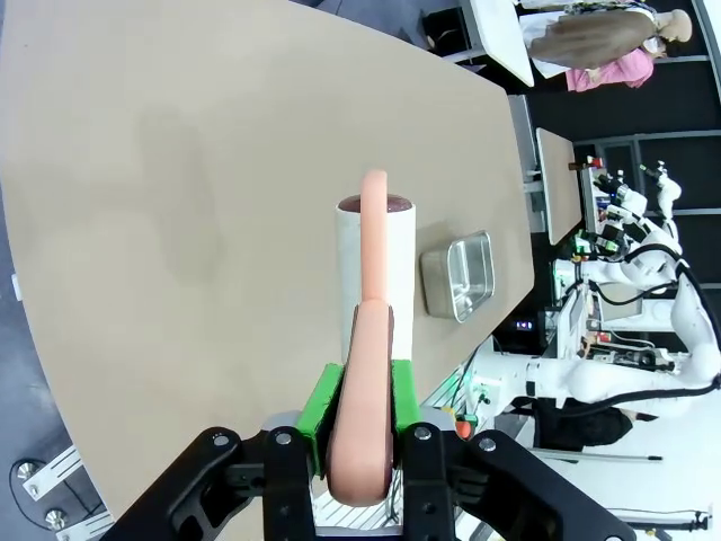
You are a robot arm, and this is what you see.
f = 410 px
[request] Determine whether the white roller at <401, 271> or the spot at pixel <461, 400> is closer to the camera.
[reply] the white roller at <401, 271>
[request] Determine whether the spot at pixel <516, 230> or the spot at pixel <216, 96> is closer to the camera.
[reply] the spot at pixel <216, 96>
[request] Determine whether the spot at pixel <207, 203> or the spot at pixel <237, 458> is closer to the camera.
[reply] the spot at pixel <237, 458>
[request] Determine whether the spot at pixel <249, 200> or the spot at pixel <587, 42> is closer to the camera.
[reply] the spot at pixel <249, 200>
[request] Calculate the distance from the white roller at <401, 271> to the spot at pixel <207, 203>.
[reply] 22.3 centimetres
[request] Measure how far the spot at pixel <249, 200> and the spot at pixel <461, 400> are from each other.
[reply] 88.6 centimetres
